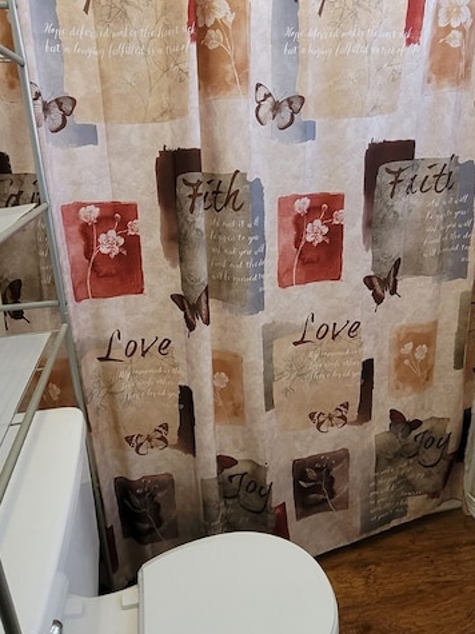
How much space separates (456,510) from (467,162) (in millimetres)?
1219

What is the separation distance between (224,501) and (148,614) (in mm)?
487

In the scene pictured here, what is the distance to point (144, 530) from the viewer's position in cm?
146

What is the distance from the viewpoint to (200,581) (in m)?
1.07

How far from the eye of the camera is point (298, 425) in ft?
4.77

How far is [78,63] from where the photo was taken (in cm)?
105

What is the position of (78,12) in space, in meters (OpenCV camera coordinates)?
(-0.34, -0.64, 1.02)

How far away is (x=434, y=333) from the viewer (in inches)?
59.0

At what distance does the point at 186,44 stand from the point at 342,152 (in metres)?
0.45

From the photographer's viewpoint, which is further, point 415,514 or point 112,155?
point 415,514

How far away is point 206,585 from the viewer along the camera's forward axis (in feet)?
3.46

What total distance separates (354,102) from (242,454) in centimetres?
99

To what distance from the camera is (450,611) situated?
56.4 inches

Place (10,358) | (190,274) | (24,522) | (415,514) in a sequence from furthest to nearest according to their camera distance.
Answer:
(415,514)
(190,274)
(10,358)
(24,522)

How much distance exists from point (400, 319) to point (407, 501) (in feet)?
2.17

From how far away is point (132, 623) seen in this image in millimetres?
1047

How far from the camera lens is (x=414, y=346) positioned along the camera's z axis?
1.49m

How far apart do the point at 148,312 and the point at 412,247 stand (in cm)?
75

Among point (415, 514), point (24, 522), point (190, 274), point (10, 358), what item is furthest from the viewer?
point (415, 514)

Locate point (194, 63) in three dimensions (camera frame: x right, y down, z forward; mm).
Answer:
(-94, -557, 1060)

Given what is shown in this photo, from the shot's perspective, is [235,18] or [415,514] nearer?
[235,18]

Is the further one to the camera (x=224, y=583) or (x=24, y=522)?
(x=224, y=583)

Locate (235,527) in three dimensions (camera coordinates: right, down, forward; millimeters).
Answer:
(-5, 637, 1514)
